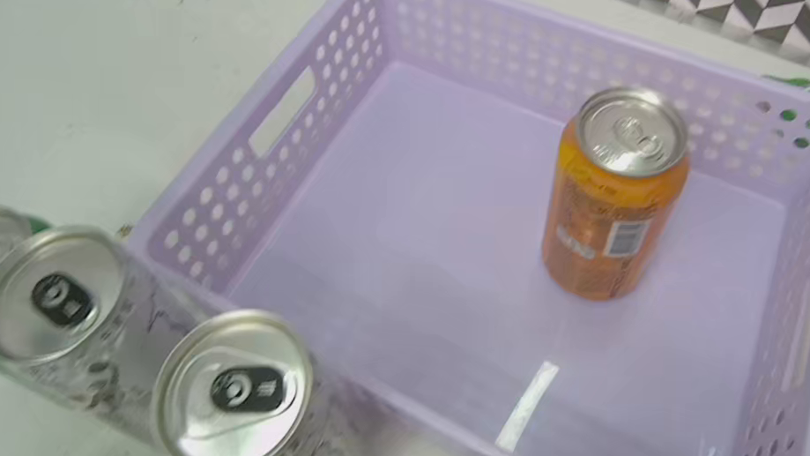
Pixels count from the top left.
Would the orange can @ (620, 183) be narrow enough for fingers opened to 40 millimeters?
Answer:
No.
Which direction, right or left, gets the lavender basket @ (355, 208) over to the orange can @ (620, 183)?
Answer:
Right.
